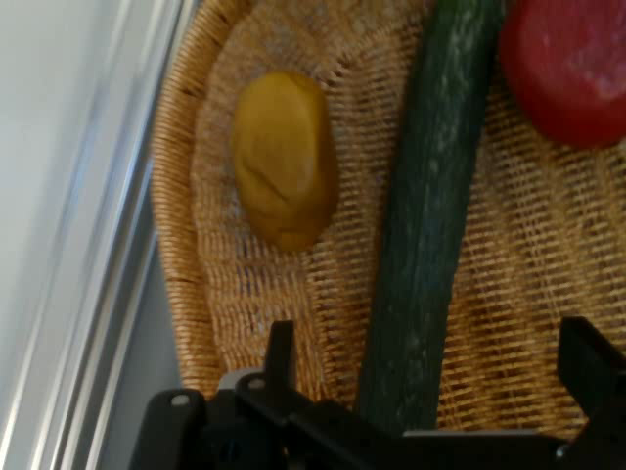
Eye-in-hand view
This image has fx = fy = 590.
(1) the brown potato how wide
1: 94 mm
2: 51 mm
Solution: 2
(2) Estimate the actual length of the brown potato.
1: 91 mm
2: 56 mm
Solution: 1
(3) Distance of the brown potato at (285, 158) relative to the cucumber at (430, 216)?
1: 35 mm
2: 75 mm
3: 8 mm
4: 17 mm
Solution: 2
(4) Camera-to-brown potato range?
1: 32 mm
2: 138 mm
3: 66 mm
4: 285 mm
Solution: 4
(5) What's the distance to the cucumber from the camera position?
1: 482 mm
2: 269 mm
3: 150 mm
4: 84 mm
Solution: 2
